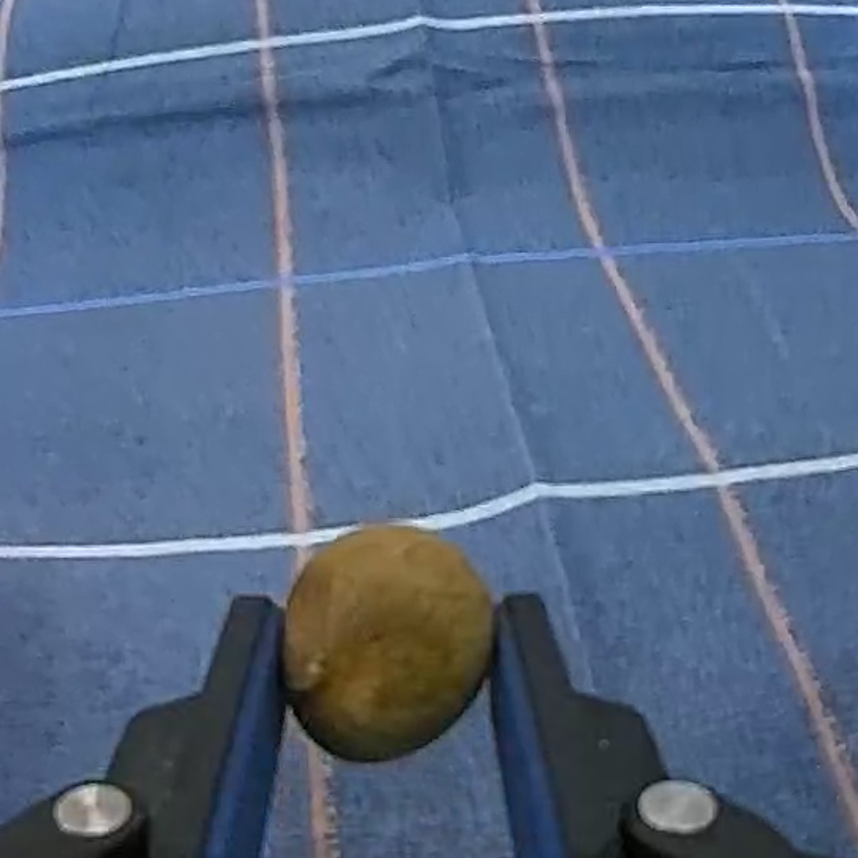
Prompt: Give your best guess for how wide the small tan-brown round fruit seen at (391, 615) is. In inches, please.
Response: 0.9 inches

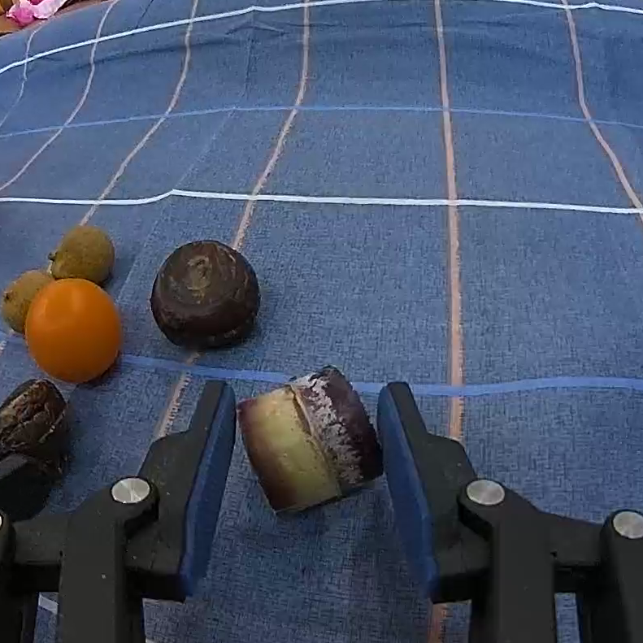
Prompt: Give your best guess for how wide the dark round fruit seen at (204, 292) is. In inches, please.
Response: 1.5 inches

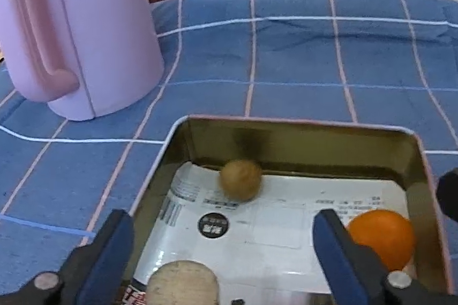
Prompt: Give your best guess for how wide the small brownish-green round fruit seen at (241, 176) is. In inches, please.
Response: 1.0 inches

